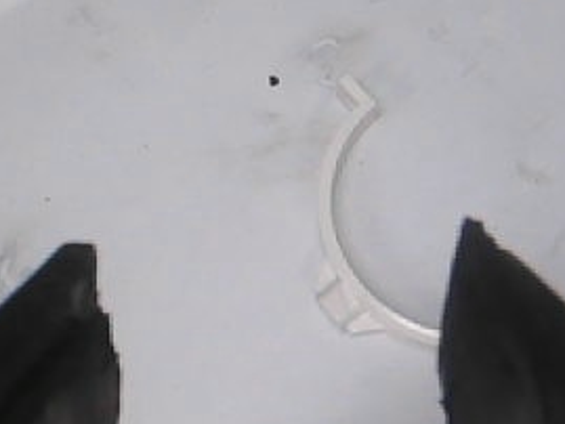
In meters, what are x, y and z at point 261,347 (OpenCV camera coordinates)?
(-0.008, 0.054, 0.428)

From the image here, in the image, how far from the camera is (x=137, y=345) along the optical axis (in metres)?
0.431

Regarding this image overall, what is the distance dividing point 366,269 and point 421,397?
5.4 centimetres

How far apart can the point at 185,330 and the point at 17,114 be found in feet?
0.409

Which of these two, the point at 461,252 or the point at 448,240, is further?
the point at 448,240

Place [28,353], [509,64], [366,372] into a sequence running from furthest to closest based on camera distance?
[509,64], [366,372], [28,353]

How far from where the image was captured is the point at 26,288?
10.9cm

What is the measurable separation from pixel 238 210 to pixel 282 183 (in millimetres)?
22

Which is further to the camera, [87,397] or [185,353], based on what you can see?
[185,353]

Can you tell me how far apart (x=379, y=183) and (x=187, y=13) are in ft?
0.392

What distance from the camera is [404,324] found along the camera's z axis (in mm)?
409

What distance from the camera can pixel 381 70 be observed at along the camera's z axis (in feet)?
1.497

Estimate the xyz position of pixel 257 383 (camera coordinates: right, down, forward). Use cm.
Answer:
(-1.0, 6.8, 42.4)

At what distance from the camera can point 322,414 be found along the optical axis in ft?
1.376

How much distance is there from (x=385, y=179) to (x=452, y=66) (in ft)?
0.201

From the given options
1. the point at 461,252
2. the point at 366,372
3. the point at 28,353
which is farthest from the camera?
the point at 366,372

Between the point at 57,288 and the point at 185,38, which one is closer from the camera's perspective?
the point at 57,288

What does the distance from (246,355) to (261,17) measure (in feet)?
0.498

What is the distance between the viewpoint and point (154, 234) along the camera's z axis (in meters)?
0.443

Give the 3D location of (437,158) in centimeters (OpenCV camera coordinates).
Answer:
(6.7, -2.3, 44.4)

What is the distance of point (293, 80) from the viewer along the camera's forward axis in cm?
45.8

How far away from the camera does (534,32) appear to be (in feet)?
1.498

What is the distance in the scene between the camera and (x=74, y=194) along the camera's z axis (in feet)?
1.475
